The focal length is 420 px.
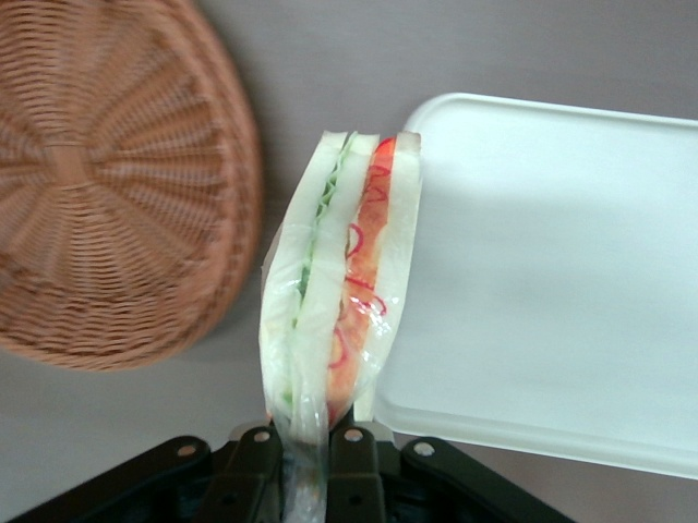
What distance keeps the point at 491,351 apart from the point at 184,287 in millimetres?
242

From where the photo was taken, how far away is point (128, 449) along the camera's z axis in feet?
1.35

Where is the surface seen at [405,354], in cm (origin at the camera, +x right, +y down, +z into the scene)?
(4.3, 7.1, 34.1)

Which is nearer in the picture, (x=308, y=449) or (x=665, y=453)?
(x=308, y=449)

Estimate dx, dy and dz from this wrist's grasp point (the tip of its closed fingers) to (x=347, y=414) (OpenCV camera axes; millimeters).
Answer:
(11, -7, -34)

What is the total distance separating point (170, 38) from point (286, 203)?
4.91 inches

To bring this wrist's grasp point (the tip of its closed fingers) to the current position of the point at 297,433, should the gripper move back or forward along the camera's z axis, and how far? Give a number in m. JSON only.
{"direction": "back", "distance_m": 0.040}

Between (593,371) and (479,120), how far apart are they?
0.21m

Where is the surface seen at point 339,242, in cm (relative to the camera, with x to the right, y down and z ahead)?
(-0.4, -0.8, 14.5)

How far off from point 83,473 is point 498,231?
18.33 inches

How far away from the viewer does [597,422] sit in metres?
0.34

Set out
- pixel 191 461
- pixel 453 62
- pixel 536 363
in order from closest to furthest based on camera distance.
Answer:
1. pixel 191 461
2. pixel 453 62
3. pixel 536 363

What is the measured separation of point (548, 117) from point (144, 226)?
0.29 m

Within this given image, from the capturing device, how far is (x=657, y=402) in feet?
1.09

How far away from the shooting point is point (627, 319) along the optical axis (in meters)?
0.31

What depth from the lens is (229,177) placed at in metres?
0.28

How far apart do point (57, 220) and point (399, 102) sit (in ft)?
0.89

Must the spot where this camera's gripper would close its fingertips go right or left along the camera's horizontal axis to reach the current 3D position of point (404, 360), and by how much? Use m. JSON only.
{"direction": "right", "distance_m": 0.054}

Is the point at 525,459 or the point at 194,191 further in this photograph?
the point at 525,459

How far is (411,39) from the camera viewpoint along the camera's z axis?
10.45 inches

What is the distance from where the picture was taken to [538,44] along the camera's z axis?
0.26 metres

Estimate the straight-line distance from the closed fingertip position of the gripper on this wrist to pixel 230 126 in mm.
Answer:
168

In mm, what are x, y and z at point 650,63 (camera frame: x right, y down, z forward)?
(181, -124, 256)

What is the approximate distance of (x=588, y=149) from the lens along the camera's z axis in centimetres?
27.4

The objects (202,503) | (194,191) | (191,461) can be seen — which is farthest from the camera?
(194,191)

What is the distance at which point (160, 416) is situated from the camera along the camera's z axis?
394 millimetres

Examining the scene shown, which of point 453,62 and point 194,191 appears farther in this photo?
point 194,191
